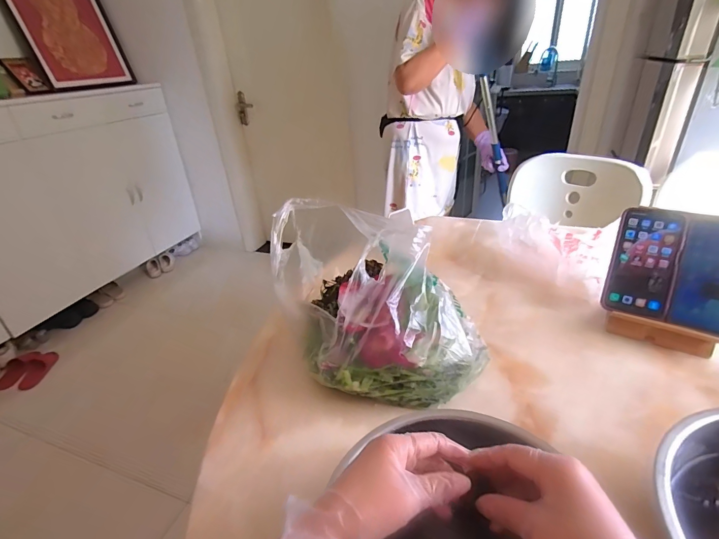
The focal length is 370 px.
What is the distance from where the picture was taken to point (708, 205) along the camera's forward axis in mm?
1162

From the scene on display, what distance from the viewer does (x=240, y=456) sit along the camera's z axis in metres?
0.440

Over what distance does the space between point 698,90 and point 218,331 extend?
234.1cm

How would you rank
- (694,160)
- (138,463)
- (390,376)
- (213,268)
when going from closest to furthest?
(390,376) → (694,160) → (138,463) → (213,268)

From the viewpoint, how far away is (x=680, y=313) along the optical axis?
1.722ft

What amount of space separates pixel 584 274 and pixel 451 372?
33.2 centimetres

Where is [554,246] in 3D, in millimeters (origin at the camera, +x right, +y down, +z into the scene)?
(354, -42, 677)

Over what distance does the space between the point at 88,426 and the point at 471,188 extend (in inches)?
107.48

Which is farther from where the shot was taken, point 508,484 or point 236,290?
point 236,290

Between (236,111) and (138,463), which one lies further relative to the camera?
(236,111)

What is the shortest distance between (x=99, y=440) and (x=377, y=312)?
2.042m

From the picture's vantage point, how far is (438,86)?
50.61 inches

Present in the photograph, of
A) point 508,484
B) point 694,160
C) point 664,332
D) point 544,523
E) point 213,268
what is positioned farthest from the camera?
point 213,268

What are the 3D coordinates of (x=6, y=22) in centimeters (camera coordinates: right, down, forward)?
(-181.9, -127.3, 192.4)

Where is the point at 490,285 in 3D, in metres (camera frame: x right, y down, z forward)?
(0.251, 0.032, 0.718)

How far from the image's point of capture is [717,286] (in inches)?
20.20

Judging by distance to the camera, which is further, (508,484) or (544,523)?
(508,484)

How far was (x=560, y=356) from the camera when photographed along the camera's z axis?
53.2 cm

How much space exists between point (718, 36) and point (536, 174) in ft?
1.739

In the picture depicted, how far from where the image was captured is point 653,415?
43.4cm

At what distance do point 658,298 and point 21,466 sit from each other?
225.1cm

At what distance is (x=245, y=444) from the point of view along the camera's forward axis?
45.5 centimetres

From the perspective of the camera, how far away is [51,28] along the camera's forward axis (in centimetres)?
204.1
